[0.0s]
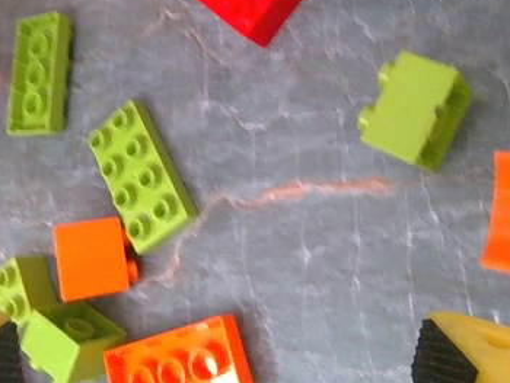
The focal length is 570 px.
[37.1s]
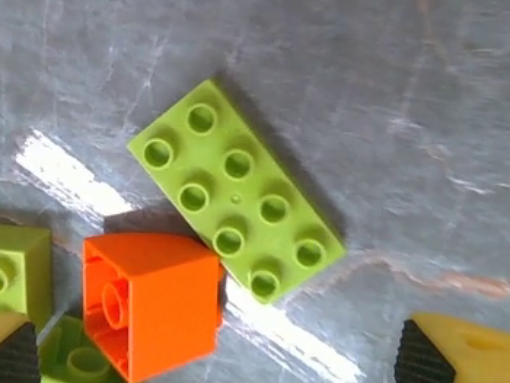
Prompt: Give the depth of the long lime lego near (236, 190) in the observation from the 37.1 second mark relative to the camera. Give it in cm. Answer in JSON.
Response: {"estimate_cm": 16.2}

